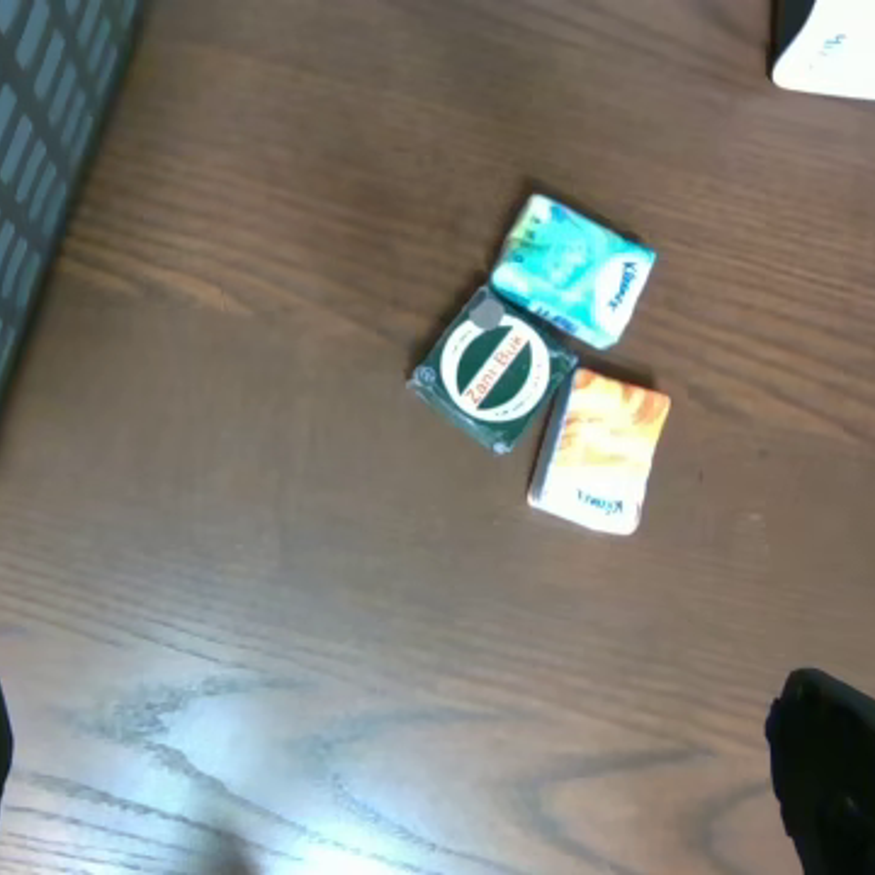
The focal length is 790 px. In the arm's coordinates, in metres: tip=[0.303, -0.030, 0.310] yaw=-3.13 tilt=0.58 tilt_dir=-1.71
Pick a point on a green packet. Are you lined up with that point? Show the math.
Green packet: pixel (487, 377)
Going straight down, the gripper lands at: (316, 570)
Gap right in the image: about 0.083 m
Gap up in the image: about 0.098 m
Image right, in the arm's axes = (cos(yaw), sin(yaw)) = (cos(-3.13), sin(-3.13)) = (-1.000, -0.012)
Image up, in the arm's axes = (-sin(yaw), cos(yaw)) = (0.012, -1.000)
Move = gap right * image right + gap up * image up = 0.083 * (-1.000, -0.012) + 0.098 * (0.012, -1.000) = (-0.082, -0.099) m
Goal = tip + move = (0.303, -0.030) + (-0.082, -0.099) = (0.221, -0.129) m
Length of the move = sqrt((-0.082)^2 + (-0.099)^2) = 0.129 m
Lined up (within 0.02 m)? 0.129 >= 0.02, so no
